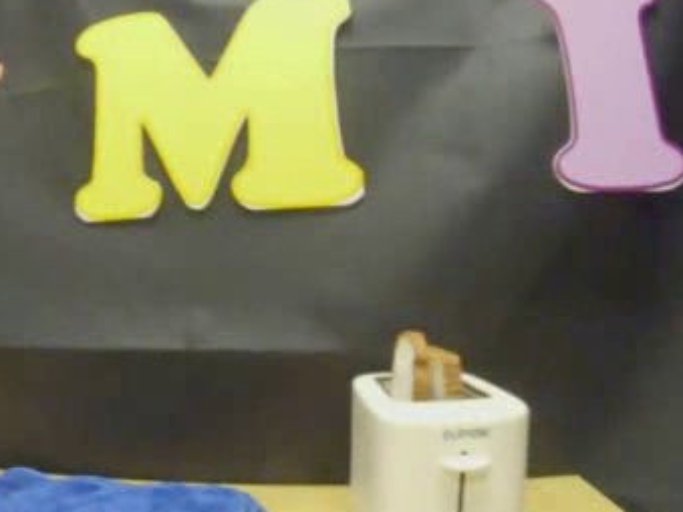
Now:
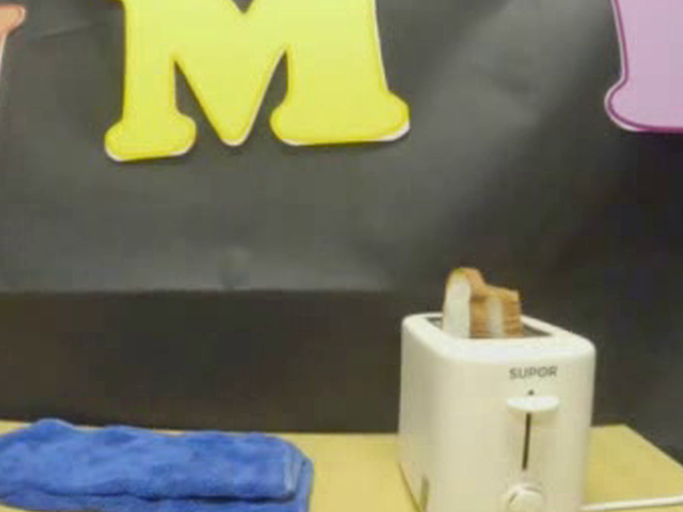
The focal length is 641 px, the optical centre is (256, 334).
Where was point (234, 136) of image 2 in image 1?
[197, 199]
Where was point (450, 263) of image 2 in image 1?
[397, 325]
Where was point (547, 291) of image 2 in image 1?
[495, 350]
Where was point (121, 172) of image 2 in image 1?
[90, 232]
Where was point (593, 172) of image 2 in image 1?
[541, 233]
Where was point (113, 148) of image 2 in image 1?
[83, 208]
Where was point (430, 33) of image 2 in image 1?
[386, 97]
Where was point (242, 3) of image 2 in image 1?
[208, 67]
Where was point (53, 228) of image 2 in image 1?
[25, 284]
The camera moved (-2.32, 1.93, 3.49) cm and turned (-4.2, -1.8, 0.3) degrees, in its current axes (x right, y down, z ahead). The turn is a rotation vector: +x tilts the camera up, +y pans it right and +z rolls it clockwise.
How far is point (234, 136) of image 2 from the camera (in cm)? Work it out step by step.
Match in image 1: (197, 199)
Lens distortion: too large to triangulate
Estimated depth ≈ 69.4 cm
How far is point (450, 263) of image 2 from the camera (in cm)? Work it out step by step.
Match in image 1: (397, 325)
Lens distortion: too large to triangulate
Estimated depth ≈ 64.6 cm
